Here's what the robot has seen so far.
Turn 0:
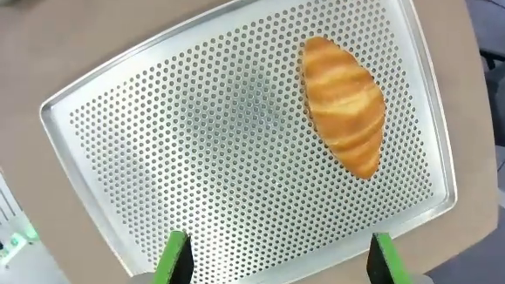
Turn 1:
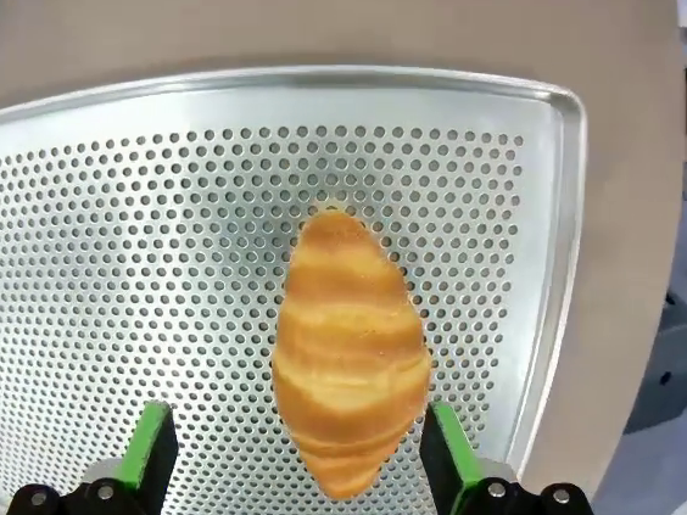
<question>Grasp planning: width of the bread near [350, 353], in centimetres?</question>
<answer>Somewhere near 6.5 centimetres.</answer>
